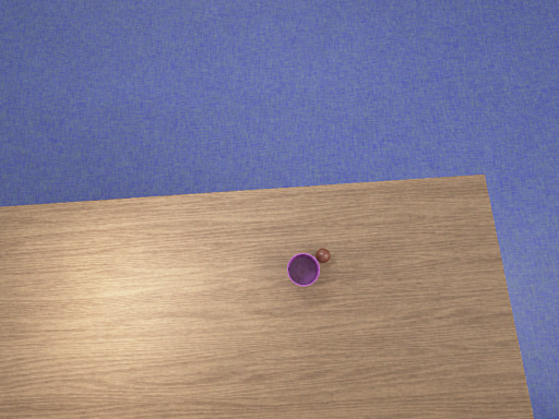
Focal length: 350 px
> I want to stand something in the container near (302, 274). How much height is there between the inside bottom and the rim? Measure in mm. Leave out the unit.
76
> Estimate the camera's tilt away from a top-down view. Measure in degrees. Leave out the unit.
13
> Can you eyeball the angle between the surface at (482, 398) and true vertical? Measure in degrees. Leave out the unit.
90
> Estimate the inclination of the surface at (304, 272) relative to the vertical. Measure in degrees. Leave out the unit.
90
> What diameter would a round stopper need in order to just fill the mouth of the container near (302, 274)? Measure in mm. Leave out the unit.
81
